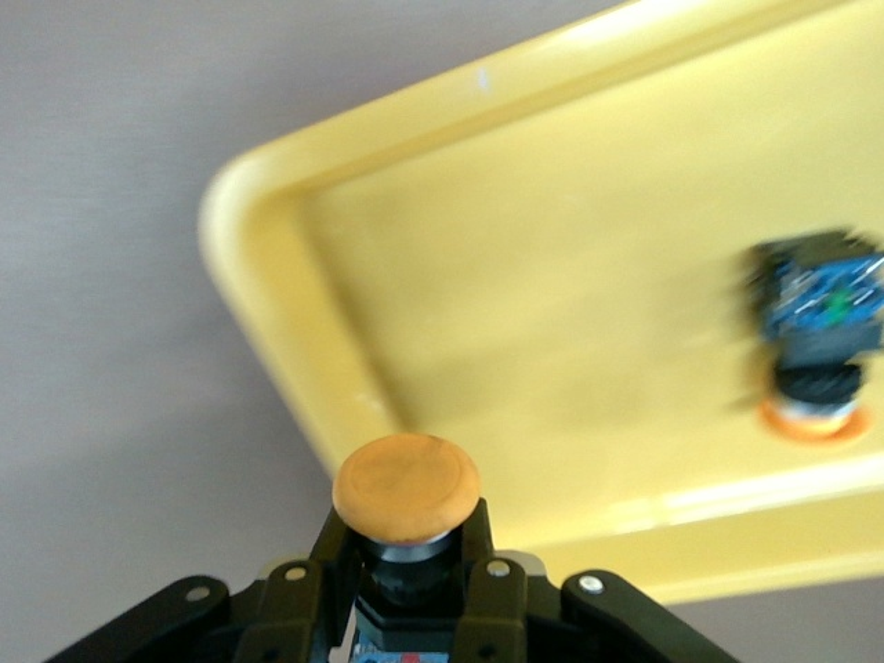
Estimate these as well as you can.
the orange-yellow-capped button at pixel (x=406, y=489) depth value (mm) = 141
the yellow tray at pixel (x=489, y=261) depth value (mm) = 215
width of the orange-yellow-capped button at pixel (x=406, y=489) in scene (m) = 0.039
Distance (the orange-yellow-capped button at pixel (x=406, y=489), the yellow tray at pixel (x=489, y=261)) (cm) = 10.6
